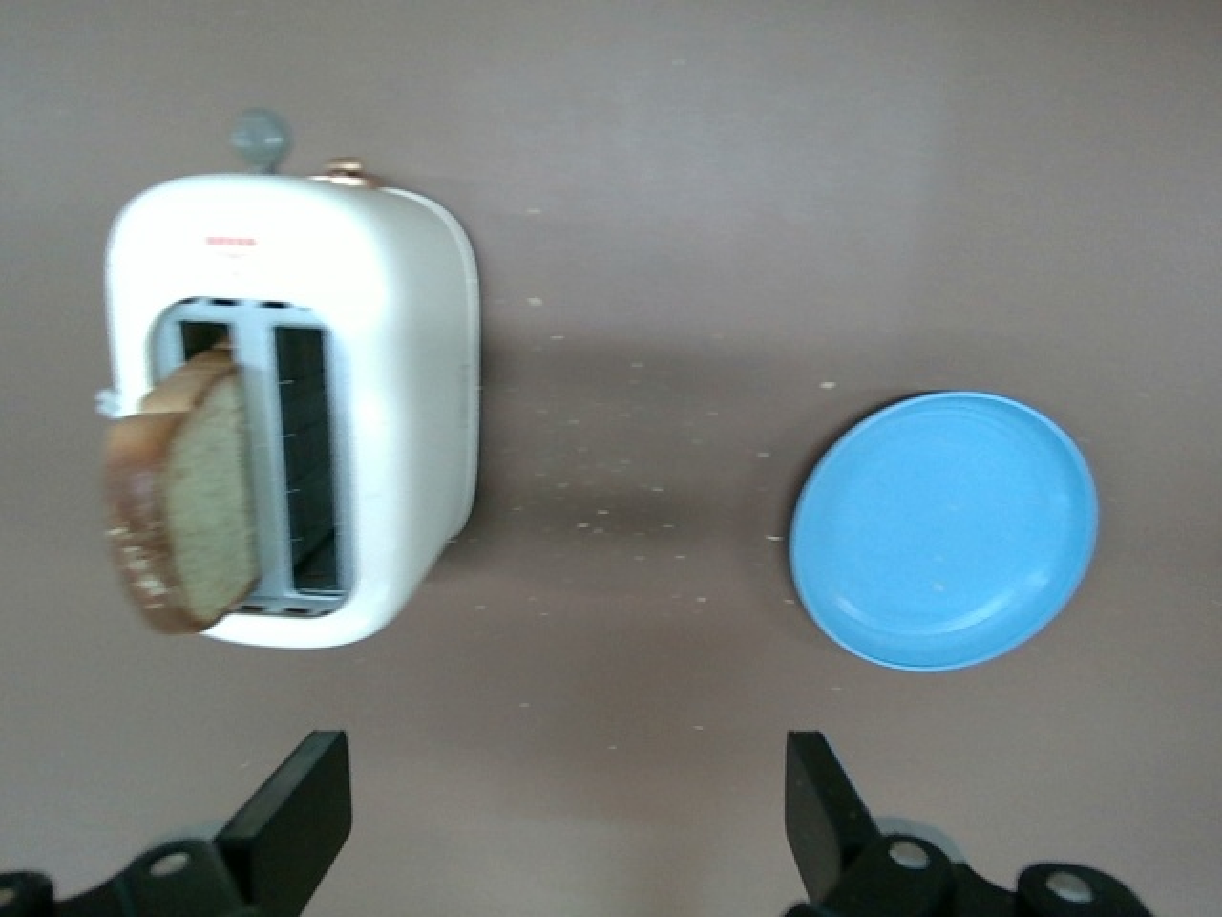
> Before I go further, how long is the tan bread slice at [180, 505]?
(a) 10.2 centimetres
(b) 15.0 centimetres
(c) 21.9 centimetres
(a) 10.2 centimetres
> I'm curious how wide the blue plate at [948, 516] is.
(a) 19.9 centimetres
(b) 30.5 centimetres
(a) 19.9 centimetres
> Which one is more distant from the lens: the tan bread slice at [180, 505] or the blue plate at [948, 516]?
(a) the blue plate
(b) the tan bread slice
(a) the blue plate
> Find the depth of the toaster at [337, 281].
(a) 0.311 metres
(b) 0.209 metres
(a) 0.311 metres
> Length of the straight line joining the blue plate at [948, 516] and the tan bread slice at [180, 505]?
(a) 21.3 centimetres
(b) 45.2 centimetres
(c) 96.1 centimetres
(b) 45.2 centimetres
